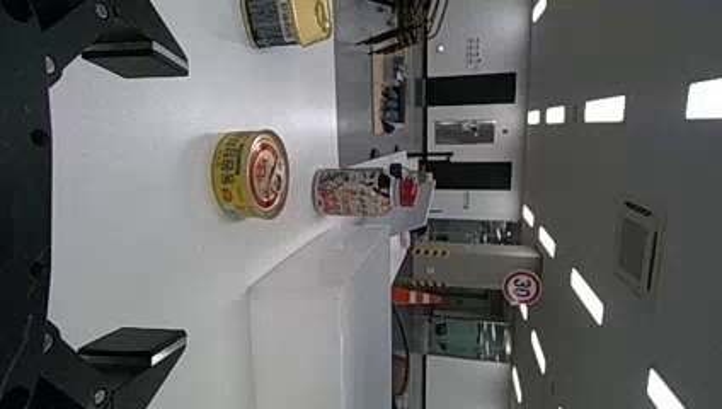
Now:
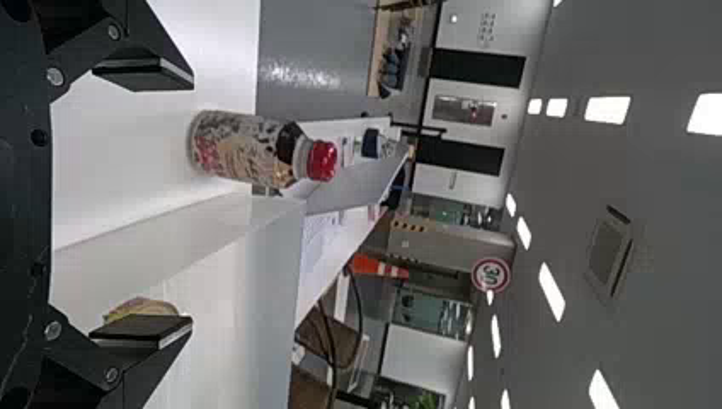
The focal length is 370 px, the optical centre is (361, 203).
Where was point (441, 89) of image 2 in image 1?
[440, 115]
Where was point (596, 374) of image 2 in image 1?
[652, 372]
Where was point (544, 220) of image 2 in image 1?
[565, 226]
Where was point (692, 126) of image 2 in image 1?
[689, 113]
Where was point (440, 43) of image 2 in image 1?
[431, 73]
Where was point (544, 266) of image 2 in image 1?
[573, 272]
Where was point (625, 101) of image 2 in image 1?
[621, 99]
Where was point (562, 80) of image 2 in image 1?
[557, 88]
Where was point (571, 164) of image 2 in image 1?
[580, 167]
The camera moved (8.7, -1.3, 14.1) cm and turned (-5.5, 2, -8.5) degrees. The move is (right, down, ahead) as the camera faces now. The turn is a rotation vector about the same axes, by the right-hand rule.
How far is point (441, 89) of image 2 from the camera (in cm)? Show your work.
Same point in image 1: (440, 115)
Lens distortion: small
Corrected for the turn = (440, 115) rotated by (5.5, -2, 8.5) degrees = (444, 90)
Parallax in x = 444 − 441 = 3 px, too small to triangulate
Depth by eye ≈ 985.9 cm
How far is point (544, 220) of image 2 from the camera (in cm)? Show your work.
Same point in image 1: (565, 226)
Lens distortion: small
Corrected for the turn = (565, 226) rotated by (5.5, -2, 8.5) degrees = (545, 219)
Parallax in x = 545 − 544 = 1 px, too small to triangulate
Depth by eye ≈ 617.7 cm
